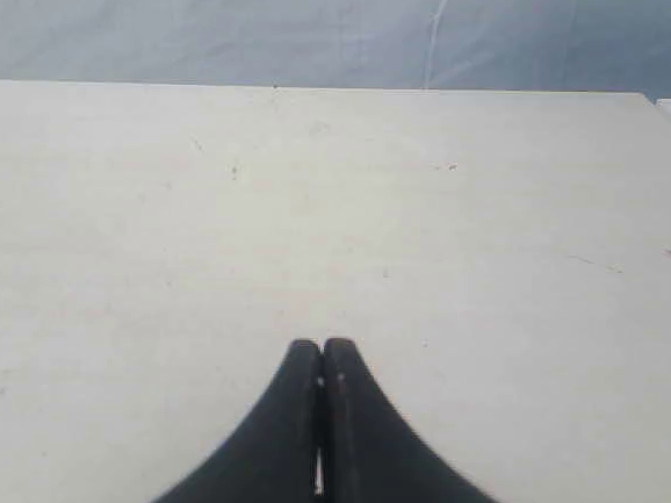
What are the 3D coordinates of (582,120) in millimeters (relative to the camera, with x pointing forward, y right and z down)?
(633, 271, -144)

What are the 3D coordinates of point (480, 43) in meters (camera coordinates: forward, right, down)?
(0.749, 0.189, -0.273)

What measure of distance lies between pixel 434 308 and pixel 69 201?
0.310m

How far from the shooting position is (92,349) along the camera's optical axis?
0.351m

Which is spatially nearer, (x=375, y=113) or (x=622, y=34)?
(x=375, y=113)

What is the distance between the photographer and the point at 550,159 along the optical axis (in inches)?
21.99

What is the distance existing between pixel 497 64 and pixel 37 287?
624 millimetres

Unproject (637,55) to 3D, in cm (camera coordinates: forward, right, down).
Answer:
(74.3, 38.9, -25.3)

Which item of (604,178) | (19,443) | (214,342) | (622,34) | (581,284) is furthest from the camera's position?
(622,34)

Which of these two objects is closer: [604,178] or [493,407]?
[493,407]

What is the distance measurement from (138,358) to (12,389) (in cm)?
6.9

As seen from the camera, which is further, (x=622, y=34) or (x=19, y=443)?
(x=622, y=34)

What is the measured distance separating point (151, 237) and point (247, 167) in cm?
12.5

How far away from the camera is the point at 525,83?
2.542 feet

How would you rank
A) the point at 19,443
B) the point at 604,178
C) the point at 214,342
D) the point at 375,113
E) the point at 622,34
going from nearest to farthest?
the point at 19,443, the point at 214,342, the point at 604,178, the point at 375,113, the point at 622,34

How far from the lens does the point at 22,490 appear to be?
0.921ft

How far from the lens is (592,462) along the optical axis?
305 millimetres

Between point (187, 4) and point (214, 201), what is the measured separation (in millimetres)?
390

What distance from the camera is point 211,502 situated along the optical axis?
0.209ft

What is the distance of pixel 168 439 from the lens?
0.305m

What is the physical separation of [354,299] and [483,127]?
30.9 centimetres

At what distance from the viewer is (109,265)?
412mm

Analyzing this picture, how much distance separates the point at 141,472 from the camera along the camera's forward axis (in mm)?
291
